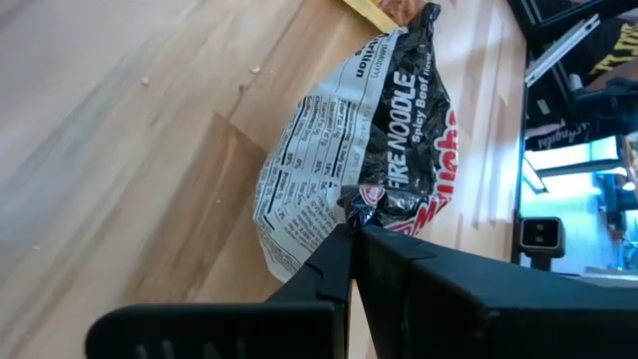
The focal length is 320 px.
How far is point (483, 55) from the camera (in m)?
0.48
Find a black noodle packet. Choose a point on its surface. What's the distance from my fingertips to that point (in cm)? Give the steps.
Where the fingertips would meet: at (352, 239), depth ≈ 11.0 cm
Black noodle packet: at (360, 170), depth ≈ 12.8 cm
Ahead = object depth - fingertip depth = 12.8 - 11.0 = 1.8 cm
Right of the fingertips ≈ 0.5 cm
Down from the fingertips ≈ -2.4 cm
Straight-line distance = sqrt(ahead^2 + right^2 + down^2) = sqrt(1.8^2 + 0.5^2 + (-2.4)^2) = 3.0 cm
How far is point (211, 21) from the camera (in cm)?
18.1
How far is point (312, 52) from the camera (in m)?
0.23
